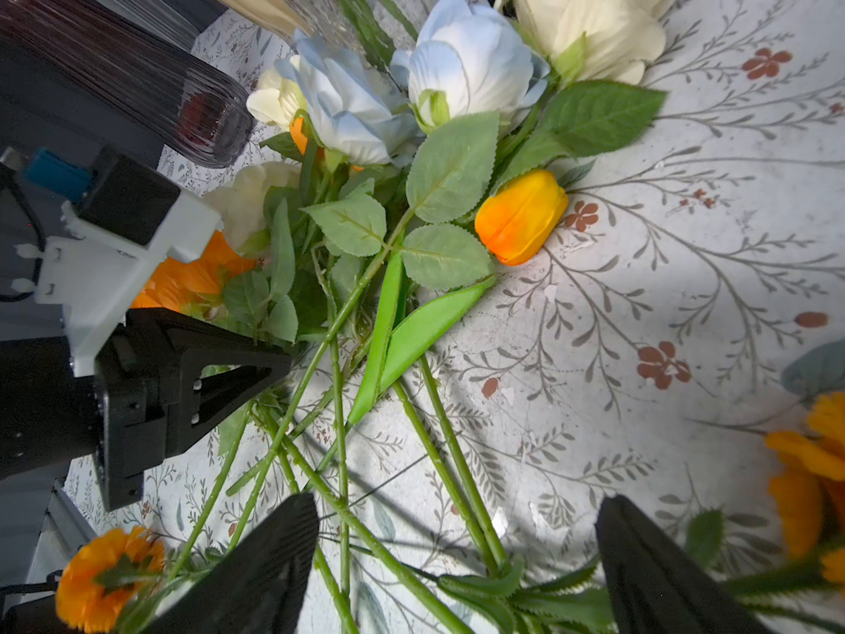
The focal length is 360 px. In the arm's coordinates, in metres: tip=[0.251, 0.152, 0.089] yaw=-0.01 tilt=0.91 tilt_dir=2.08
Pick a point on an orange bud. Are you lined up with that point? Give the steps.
Orange bud: pixel (518, 217)
Going straight down, the gripper lands at: (557, 478)
Gap right in the picture ~ 0.000 m
Gap up in the picture ~ 0.108 m
Picture right, in the arm's axes = (cos(yaw), sin(yaw)) = (cos(-0.01), sin(-0.01)) = (1.000, -0.010)
Picture up, in the arm's axes = (-sin(yaw), cos(yaw)) = (0.010, 1.000)
Move = gap right * picture right + gap up * picture up = 0.000 * (1.000, -0.010) + 0.108 * (0.010, 1.000) = (0.001, 0.108) m
Goal = tip + move = (0.251, 0.152) + (0.001, 0.108) = (0.252, 0.260) m
Distance to move = sqrt(0.001**2 + 0.108**2) = 0.108 m
Lined up (within 0.02 m)? 0.108 >= 0.02, so no
